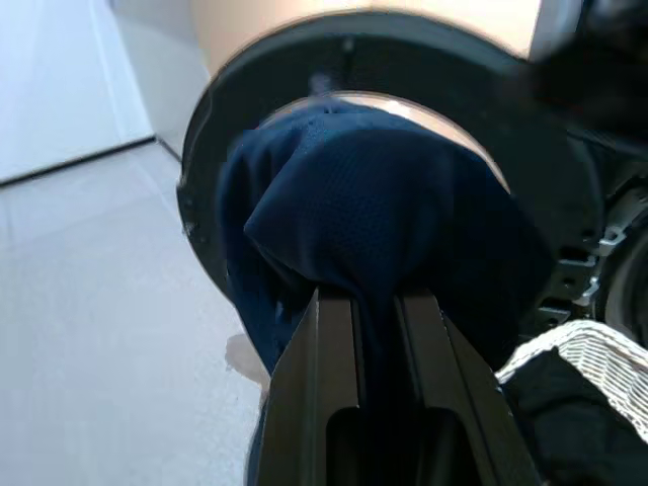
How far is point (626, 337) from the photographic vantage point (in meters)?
0.407

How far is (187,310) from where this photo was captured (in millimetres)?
924

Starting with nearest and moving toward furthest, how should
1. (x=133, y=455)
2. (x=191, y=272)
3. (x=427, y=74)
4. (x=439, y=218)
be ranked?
(x=439, y=218), (x=427, y=74), (x=133, y=455), (x=191, y=272)

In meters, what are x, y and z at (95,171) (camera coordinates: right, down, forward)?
(-0.844, -0.280, 1.490)

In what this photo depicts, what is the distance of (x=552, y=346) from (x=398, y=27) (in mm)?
332

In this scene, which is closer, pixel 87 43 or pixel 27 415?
pixel 27 415

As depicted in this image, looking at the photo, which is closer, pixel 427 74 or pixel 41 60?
pixel 427 74

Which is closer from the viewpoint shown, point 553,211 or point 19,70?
point 553,211

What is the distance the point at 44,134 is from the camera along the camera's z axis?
141.8 centimetres

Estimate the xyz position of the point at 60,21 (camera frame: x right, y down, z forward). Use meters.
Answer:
(-0.851, -0.735, 1.295)

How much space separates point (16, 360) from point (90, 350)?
0.150 m

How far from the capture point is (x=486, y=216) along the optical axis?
12.1 centimetres

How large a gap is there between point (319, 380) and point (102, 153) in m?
1.782

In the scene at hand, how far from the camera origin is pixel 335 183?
0.108 metres

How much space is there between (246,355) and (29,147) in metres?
1.210

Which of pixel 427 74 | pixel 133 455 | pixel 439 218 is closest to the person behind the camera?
pixel 439 218

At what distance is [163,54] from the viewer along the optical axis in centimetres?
111.1

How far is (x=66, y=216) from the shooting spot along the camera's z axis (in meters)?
1.258

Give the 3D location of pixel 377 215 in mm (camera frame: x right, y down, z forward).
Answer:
(15, -8, 105)

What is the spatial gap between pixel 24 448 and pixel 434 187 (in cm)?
88.2

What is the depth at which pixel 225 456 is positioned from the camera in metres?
0.672

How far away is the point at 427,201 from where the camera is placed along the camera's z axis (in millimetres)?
112

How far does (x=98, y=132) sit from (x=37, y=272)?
712mm
